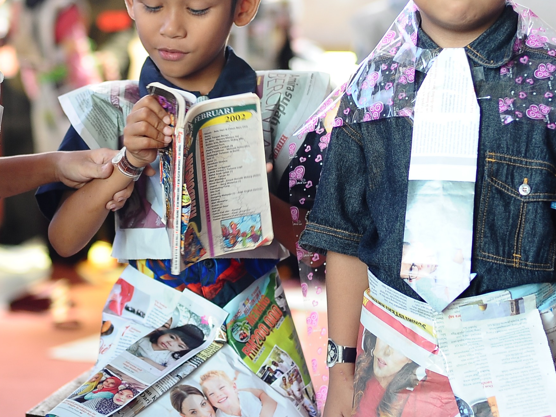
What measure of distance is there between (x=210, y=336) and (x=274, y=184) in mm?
221

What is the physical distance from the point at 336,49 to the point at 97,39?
111 centimetres

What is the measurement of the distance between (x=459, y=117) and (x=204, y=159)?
1.00 feet

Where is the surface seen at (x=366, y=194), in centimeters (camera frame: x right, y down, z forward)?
(10, -2, 120)

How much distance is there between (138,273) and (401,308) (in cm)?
36

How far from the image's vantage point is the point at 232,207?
1.25 m

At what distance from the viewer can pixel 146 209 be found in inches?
52.3

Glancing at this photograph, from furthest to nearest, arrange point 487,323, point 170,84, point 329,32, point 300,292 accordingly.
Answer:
point 329,32
point 300,292
point 170,84
point 487,323

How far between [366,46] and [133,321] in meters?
2.83

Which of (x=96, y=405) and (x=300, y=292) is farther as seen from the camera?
(x=300, y=292)

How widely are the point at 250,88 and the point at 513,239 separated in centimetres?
40

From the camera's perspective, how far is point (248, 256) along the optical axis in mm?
1332

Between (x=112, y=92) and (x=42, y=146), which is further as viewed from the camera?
(x=42, y=146)

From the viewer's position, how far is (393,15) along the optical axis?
3.77 metres

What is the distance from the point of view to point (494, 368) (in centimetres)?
110

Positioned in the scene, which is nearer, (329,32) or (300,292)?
(300,292)

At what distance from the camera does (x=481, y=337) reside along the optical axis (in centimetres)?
111

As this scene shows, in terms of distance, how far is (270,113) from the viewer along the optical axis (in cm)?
138

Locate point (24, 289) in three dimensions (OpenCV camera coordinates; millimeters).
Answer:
(-967, 310, 3943)

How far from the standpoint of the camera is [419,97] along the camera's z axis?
44.9 inches

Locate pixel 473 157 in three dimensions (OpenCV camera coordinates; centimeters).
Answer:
(20, -5, 111)

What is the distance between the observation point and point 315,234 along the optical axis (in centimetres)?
119

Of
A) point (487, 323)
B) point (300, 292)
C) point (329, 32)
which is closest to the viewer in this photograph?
point (487, 323)
